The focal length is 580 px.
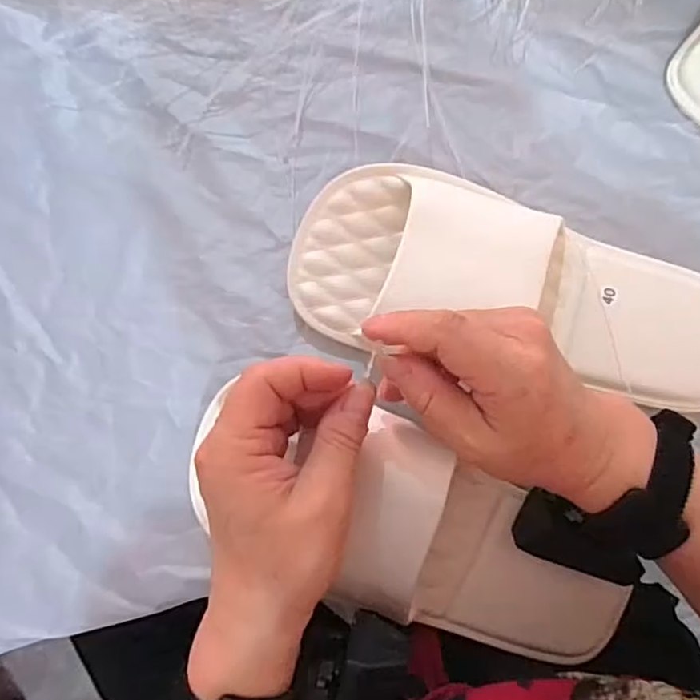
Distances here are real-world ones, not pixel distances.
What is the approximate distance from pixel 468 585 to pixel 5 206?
363mm

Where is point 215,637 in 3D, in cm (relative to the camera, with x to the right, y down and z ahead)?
(-5.2, 11.7, 24.1)

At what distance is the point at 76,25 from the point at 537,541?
0.43 m

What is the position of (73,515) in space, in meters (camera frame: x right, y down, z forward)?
(-0.154, 0.095, 0.353)

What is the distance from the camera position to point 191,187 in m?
0.38

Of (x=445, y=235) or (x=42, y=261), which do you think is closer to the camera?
(x=445, y=235)

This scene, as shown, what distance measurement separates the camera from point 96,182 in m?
0.39

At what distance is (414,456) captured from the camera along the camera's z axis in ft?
0.91

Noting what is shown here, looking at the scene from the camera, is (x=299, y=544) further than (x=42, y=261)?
No

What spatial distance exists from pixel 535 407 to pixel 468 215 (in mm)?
133

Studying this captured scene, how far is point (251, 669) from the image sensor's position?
9.23 inches

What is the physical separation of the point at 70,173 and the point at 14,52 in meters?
0.09

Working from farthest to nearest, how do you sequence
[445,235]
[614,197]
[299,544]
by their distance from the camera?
[614,197]
[445,235]
[299,544]

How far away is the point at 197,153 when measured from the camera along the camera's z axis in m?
0.39

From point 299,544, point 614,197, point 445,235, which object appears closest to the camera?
point 299,544

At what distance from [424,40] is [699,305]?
0.795 ft

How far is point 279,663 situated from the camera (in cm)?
24.1

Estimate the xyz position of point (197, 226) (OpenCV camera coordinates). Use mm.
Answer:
(-90, -75, 376)

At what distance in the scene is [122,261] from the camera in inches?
14.94

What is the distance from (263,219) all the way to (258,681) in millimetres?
255

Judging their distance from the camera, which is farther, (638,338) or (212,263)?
(212,263)

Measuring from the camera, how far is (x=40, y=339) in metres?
0.38

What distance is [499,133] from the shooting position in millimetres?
374
